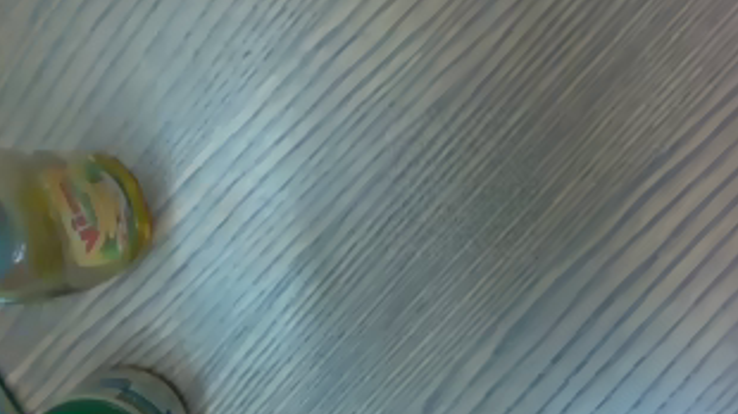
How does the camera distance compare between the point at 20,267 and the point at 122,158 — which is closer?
the point at 20,267

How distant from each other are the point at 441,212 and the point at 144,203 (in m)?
0.147

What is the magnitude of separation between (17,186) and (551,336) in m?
0.257

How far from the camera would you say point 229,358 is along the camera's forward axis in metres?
0.386

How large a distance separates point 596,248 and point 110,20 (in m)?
0.262

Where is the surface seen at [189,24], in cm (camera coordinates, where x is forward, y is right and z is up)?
(37.9, -9.0, 9.1)

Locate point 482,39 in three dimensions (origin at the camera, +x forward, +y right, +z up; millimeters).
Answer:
(382, 51, 79)

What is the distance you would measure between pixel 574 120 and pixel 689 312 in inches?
4.11

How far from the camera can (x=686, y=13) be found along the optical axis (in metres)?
0.384

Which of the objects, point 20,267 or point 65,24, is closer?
point 20,267

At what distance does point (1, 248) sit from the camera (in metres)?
0.229

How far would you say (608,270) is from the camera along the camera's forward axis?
0.388 m

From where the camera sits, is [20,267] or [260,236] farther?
[260,236]

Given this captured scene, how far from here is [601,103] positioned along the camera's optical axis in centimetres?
38.5

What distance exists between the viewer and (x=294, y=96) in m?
0.381

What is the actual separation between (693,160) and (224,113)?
220 millimetres

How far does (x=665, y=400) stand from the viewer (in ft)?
1.283

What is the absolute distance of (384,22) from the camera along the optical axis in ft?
1.250

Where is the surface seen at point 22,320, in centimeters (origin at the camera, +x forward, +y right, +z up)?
(38.3, -18.3, -6.0)

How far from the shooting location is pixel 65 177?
293 mm

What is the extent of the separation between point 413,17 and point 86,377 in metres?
0.244
